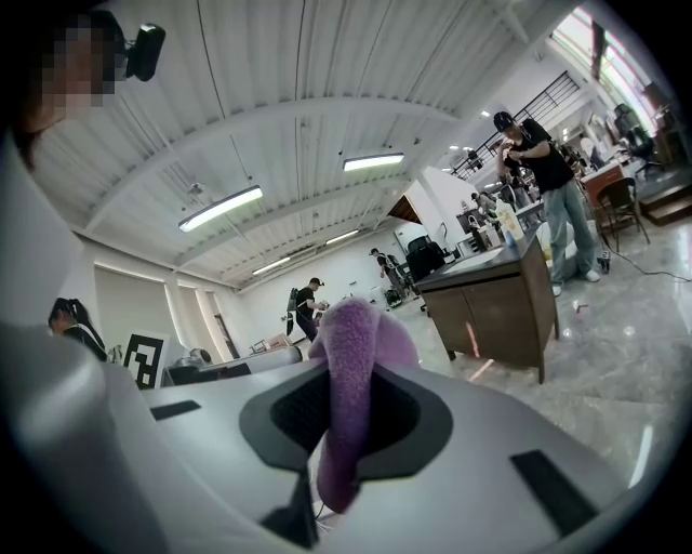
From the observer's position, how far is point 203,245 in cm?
240.1

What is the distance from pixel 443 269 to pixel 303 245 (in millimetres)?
4034

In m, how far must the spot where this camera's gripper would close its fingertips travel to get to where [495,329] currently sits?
1.069

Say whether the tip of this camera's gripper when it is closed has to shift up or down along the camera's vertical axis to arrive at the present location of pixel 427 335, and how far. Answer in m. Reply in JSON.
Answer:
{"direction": "down", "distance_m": 0.676}

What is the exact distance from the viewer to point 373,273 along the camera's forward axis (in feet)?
16.162

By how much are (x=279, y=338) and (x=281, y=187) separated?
348.0 centimetres

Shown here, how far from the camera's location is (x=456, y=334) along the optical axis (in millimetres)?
1027

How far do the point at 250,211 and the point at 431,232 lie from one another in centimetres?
427.2

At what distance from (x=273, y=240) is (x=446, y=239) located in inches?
178.48

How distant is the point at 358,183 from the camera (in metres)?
3.307

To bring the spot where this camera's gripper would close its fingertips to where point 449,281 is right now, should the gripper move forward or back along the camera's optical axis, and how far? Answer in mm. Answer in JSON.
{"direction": "forward", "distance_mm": 820}

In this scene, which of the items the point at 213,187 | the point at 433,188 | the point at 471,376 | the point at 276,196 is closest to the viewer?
the point at 471,376

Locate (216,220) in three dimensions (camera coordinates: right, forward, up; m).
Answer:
(-2.167, 2.158, 0.922)

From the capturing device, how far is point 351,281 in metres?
4.801

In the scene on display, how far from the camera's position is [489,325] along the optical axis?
2.475ft

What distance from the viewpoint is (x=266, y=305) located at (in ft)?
14.665

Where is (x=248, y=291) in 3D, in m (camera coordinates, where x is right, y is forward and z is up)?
(-3.061, 4.462, -0.455)

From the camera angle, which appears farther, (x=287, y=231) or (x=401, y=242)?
(x=401, y=242)

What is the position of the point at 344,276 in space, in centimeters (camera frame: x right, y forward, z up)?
(-14.9, 480.1, 0.3)

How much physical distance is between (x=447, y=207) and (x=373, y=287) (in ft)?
9.597

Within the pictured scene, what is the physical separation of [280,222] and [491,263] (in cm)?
362.6

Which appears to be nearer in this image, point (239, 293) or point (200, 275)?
point (200, 275)

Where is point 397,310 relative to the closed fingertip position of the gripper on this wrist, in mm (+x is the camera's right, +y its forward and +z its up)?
(1110, 3527, -717)

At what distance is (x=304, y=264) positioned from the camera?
4.729m

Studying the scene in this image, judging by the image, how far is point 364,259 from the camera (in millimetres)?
4948

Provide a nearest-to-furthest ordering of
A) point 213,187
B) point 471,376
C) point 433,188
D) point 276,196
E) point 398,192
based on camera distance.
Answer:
point 471,376 < point 213,187 < point 276,196 < point 433,188 < point 398,192

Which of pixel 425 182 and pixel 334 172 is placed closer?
pixel 334 172
